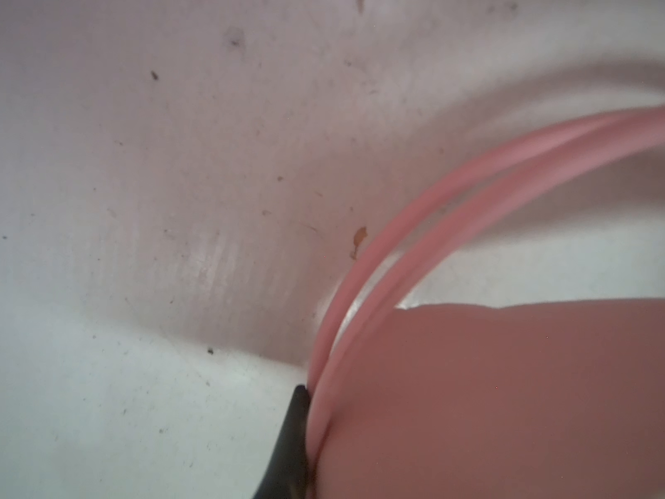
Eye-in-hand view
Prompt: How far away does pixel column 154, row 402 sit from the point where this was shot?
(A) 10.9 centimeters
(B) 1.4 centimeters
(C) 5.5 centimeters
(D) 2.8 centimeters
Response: A

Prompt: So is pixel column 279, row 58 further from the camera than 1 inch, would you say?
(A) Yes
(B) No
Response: A

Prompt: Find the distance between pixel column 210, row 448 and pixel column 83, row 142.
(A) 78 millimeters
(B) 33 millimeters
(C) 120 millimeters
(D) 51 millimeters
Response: C

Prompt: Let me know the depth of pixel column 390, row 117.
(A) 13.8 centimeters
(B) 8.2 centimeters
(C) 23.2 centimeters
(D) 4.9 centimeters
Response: B

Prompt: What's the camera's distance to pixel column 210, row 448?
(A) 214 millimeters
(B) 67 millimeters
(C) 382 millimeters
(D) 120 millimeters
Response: D

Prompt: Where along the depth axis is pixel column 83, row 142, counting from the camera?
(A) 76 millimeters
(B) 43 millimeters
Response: A

